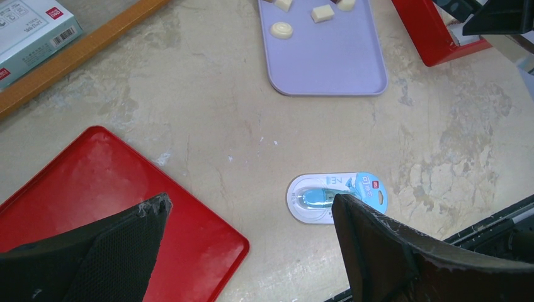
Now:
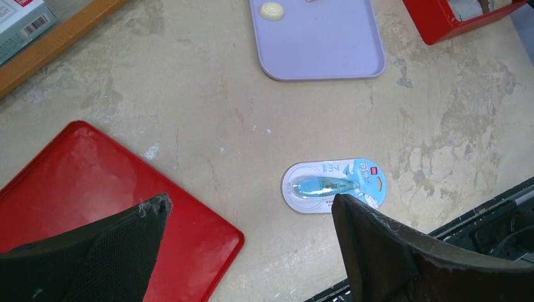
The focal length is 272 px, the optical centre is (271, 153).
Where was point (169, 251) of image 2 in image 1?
[176, 255]
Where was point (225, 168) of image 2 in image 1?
[232, 176]
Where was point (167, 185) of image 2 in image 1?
[176, 191]
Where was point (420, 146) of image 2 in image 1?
[420, 162]
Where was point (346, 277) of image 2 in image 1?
[346, 286]
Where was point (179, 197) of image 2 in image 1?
[188, 203]
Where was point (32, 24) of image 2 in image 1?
[60, 35]
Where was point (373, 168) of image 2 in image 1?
[374, 182]
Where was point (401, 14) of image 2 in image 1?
[403, 37]
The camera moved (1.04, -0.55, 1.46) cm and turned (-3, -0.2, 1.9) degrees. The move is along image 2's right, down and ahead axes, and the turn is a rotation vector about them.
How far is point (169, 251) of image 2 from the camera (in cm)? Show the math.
Same point in image 1: (176, 255)
Lens distortion: small
With the camera's turn undone = (176, 255) rotated by (3, 0.2, -1.9) degrees = (182, 242)
Parallax in x = 182 - 169 = 13 px
Pixels from centre = 182 - 271 = -89 px
Depth = (focal length * move right - pixels from centre * move ahead) / parallax = (272 * 1.04 - (-89) * 1.46) / 13 = (282.88 - (-129.94)) / 13 = 412.82 / 13 = 31.8 cm
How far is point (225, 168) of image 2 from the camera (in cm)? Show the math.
Same point in image 1: (232, 176)
Lens distortion: small
With the camera's turn undone = (232, 176) rotated by (3, 0.2, -1.9) degrees = (234, 163)
Parallax in x = 234 - 225 = 9 px, too small to triangulate
Depth by eye ≈ 35.6 cm
